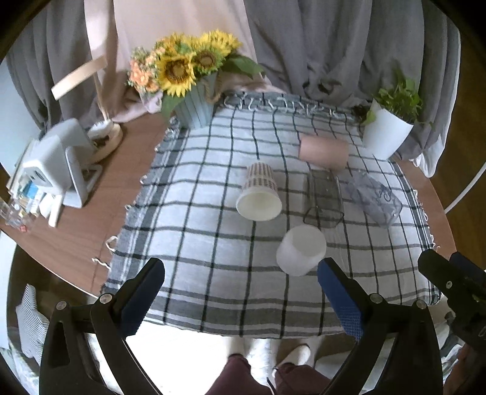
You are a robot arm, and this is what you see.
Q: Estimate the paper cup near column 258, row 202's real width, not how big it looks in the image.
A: A grasp on the paper cup near column 258, row 202 requires a jaw opening of about 61 mm.
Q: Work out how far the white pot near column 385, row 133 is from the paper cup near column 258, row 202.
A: A string stretched from the white pot near column 385, row 133 to the paper cup near column 258, row 202 would measure 413 mm.
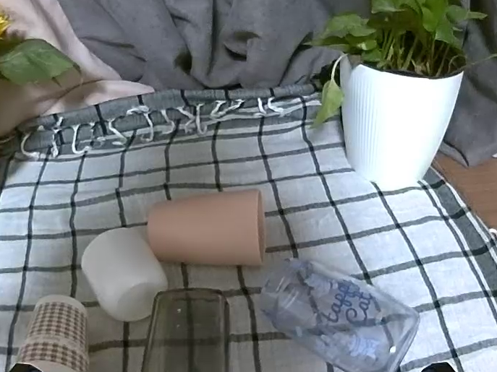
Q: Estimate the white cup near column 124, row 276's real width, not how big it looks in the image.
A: A grasp on the white cup near column 124, row 276 requires a jaw opening of about 63 mm.
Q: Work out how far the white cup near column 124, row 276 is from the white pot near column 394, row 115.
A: A string stretched from the white cup near column 124, row 276 to the white pot near column 394, row 115 would measure 309 mm.
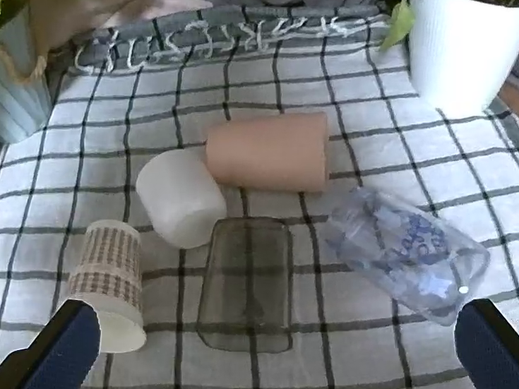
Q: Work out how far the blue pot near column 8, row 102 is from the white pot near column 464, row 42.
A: A string stretched from the blue pot near column 8, row 102 to the white pot near column 464, row 42 would measure 509 mm.
